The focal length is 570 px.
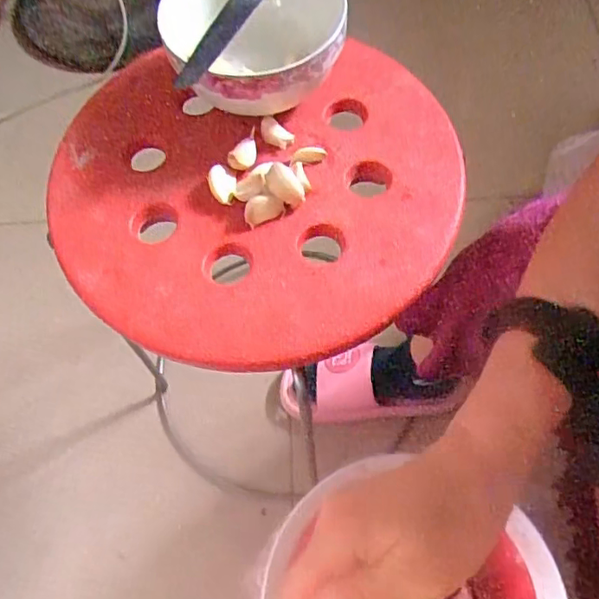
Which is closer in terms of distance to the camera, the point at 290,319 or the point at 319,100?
the point at 290,319

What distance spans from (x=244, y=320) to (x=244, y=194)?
91mm

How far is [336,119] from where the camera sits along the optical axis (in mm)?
447

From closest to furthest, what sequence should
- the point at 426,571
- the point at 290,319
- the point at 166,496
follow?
the point at 426,571 < the point at 290,319 < the point at 166,496

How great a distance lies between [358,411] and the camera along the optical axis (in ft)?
2.42

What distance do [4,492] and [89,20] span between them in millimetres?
850

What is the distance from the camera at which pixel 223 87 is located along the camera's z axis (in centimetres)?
38.0

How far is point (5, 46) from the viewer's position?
107.5cm

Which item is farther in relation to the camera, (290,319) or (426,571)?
(290,319)

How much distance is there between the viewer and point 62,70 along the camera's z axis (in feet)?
3.58

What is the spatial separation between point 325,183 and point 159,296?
0.465ft

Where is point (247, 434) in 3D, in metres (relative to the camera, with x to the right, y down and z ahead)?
(-0.070, 0.185, 0.779)

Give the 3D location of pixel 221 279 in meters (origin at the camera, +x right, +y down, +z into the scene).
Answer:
(-0.053, -0.014, 0.387)

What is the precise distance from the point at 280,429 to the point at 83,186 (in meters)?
0.46

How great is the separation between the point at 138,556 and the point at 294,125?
622 mm

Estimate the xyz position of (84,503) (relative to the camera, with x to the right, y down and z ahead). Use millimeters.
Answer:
(-297, 281, 789)

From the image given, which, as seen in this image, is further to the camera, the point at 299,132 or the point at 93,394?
the point at 93,394

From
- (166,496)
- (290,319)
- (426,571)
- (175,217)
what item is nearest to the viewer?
(426,571)

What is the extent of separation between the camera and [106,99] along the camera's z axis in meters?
0.45

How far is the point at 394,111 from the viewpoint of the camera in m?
0.46

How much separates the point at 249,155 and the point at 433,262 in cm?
15.1

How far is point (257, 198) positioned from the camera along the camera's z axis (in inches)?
15.32

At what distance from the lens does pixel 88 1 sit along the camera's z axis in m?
1.10
